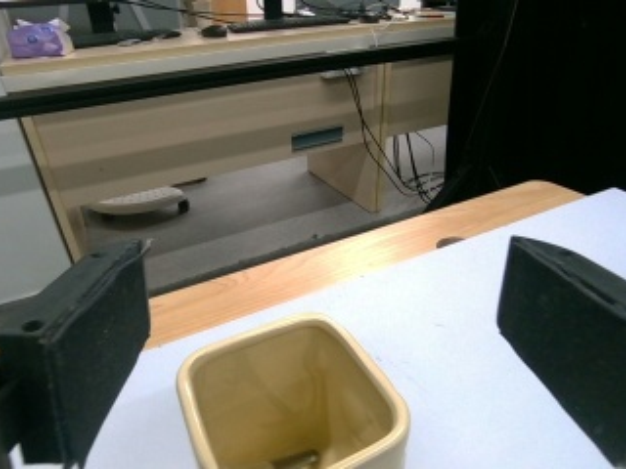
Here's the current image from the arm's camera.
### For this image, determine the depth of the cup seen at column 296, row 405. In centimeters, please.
23.8 cm.

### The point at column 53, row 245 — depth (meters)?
1.244 m.

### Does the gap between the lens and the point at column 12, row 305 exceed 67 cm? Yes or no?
Yes.

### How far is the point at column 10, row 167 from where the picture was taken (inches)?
42.9 in.

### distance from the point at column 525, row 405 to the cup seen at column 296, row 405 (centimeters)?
16.7 cm.

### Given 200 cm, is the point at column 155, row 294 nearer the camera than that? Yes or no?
Yes.

